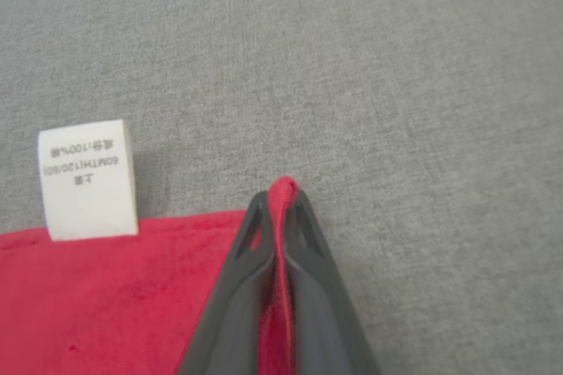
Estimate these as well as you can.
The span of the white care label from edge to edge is 2.7 cm.
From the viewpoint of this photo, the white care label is 10.3 cm away.
